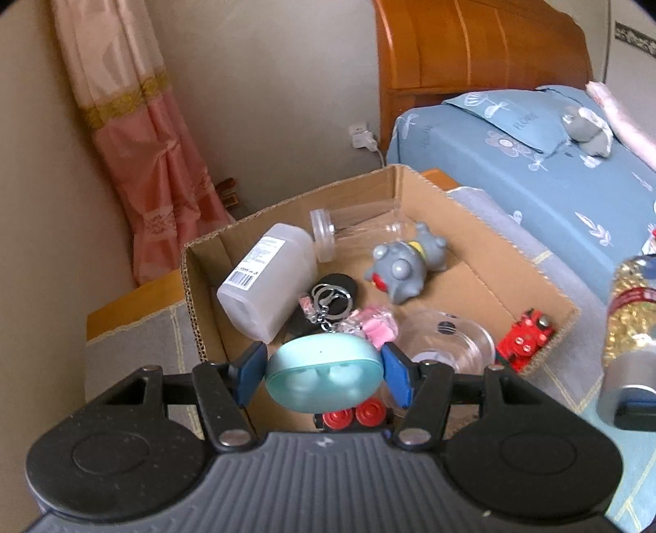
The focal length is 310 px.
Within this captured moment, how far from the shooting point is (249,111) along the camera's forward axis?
3.015 ft

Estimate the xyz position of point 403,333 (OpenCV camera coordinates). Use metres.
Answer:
(0.060, 0.045, 0.227)

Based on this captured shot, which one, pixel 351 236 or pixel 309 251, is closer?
pixel 309 251

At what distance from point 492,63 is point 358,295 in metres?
1.267

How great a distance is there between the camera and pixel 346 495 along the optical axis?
4.1 cm

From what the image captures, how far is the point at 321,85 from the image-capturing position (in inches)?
37.53

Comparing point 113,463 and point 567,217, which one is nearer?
point 113,463

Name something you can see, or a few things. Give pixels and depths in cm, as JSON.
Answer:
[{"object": "mint-green case", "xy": [324, 375], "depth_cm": 13.2}, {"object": "bedsheet", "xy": [574, 185], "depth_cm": 58.6}]

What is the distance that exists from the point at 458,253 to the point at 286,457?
0.286m

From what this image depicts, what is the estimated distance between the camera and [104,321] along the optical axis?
0.302 m

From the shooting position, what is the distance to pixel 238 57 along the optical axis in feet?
2.545

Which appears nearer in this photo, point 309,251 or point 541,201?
point 309,251

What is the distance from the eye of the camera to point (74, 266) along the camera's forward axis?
38.8 cm

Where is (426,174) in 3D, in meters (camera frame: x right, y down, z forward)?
(0.155, -0.156, 0.435)

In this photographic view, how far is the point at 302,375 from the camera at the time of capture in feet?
0.433

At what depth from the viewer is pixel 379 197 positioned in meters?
0.342

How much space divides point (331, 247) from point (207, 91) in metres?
0.863

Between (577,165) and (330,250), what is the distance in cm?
89.8
